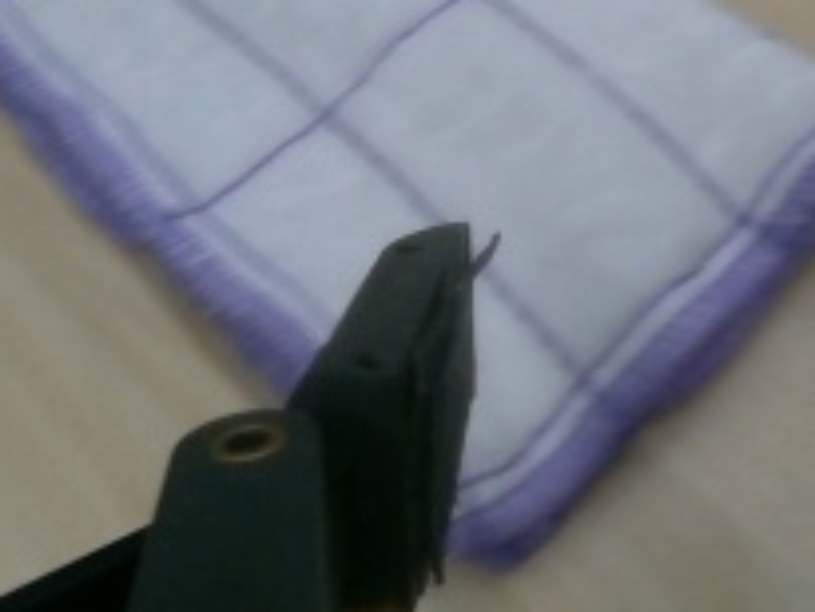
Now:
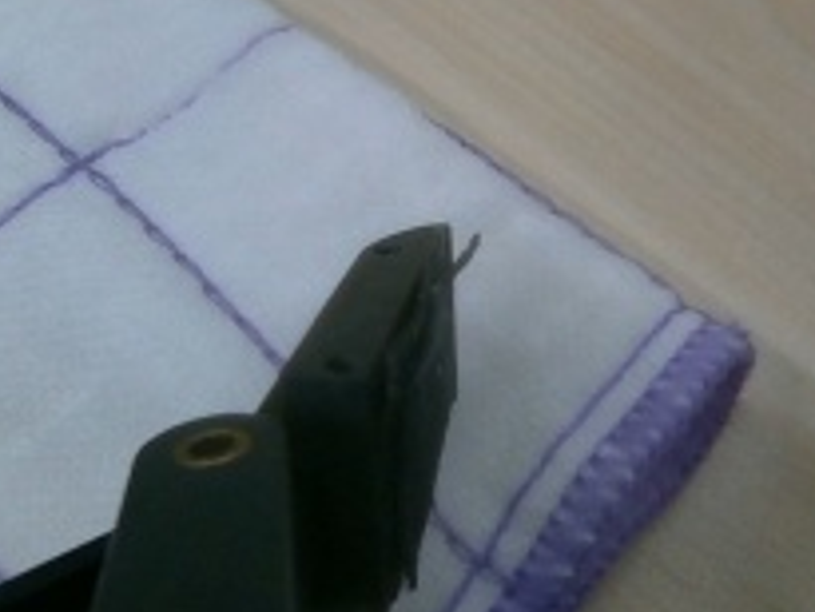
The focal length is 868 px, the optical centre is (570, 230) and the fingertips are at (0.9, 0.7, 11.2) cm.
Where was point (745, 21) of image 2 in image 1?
out of view
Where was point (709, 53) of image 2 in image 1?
out of view
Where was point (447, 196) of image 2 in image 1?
[707, 24]
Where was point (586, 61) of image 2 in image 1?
out of view
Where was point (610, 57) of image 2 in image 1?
out of view
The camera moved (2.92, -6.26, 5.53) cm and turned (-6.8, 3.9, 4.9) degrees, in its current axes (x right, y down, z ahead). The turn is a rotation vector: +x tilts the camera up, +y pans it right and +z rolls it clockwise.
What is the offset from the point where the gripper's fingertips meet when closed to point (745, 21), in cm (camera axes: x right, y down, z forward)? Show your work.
Same point in image 1: out of view, so can't triangulate
Estimated depth ≈ 15.3 cm
Right of the camera = (x − centre x) × depth ÷ focal length = (745 − 570) × 15.3 ÷ 868 = 3.1 cm
Down from the camera = (y − centre y) × depth ÷ focal length = (21 − 230) × 15.3 ÷ 868 = -3.7 cm
From the fingertips = (right, down, depth) − fingertips = (3.1, -3.7, 15.3) − (0.9, 0.7, 11.2) = (2.2, -4.4, 4.1) cm
Is that point where the fingertips would close? no
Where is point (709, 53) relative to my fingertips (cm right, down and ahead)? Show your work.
Same point in image 1: out of view, so can't triangulate
Estimated depth ≈ 15.1 cm
Right of the camera = (x − centre x) × depth ÷ focal length = (709 − 570) × 15.1 ÷ 868 = 2.4 cm
Down from the camera = (y − centre y) × depth ÷ focal length = (53 − 230) × 15.1 ÷ 868 = -3.1 cm
From the fingertips = (right, down, depth) − fingertips = (2.4, -3.1, 15.1) − (0.9, 0.7, 11.2) = (1.5, -3.8, 3.9) cm
Is that point where the fingertips would close? no
